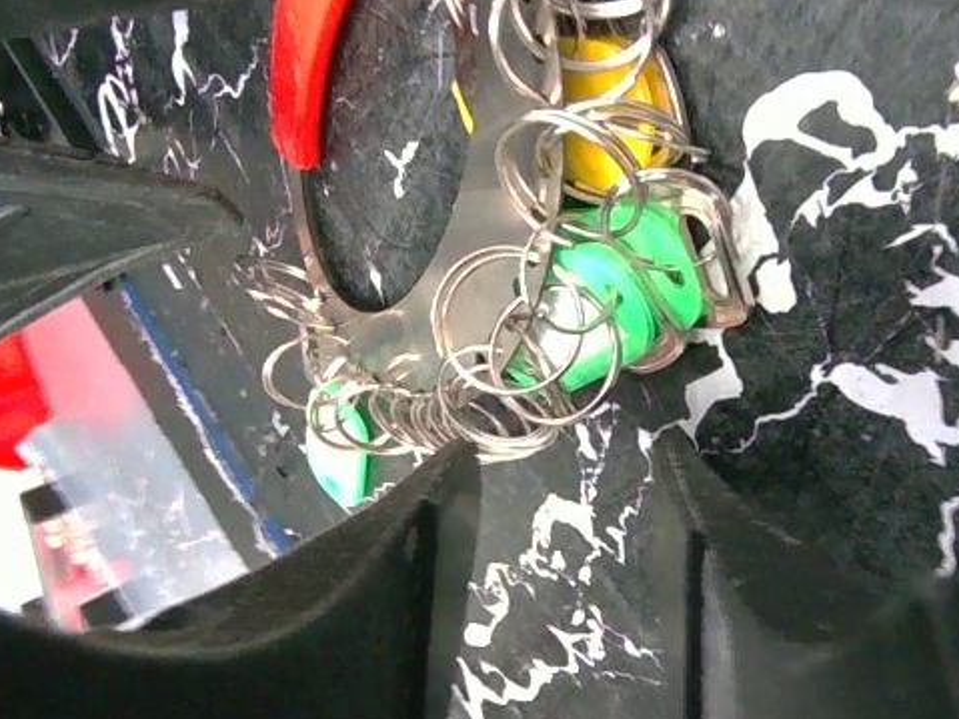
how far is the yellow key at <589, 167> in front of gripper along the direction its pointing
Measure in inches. Something like 0.9 inches.
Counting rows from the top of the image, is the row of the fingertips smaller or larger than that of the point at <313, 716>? The row number is smaller for the fingertips.
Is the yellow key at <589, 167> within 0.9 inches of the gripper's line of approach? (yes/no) No.
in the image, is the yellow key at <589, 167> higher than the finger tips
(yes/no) Yes.
